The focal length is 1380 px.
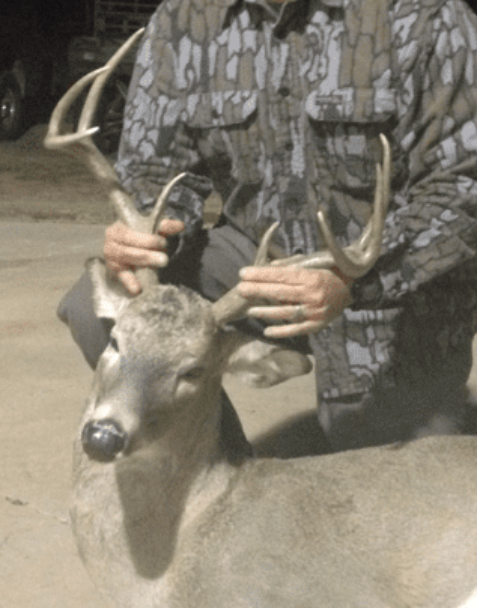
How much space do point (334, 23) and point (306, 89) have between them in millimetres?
184

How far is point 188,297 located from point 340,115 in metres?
0.79

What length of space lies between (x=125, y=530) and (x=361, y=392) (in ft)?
3.14

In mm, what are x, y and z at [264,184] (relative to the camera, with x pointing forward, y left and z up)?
(3635, -67, 315)

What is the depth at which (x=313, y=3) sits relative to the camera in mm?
3532

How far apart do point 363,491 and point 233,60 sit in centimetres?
126

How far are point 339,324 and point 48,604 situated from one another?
1024 millimetres

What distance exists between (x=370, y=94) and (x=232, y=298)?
839 millimetres

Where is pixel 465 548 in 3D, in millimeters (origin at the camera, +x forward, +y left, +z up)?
(2838, -468, -504)

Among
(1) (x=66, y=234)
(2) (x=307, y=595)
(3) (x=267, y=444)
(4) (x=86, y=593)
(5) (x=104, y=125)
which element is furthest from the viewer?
(5) (x=104, y=125)

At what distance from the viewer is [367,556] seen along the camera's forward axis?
110 inches

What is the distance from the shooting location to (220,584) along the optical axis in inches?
107

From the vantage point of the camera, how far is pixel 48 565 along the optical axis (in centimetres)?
332

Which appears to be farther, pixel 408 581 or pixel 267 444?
pixel 267 444

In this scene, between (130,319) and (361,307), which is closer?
(130,319)

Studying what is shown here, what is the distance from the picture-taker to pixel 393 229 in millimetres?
3367

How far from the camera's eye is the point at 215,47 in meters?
3.63

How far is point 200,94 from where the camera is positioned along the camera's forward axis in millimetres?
3621

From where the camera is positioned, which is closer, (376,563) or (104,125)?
(376,563)

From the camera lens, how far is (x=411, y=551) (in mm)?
2825

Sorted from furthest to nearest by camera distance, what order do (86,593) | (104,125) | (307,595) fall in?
(104,125), (86,593), (307,595)

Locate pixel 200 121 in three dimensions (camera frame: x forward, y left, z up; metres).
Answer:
(3.63, 0.10, 0.48)

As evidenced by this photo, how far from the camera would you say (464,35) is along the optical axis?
3449mm
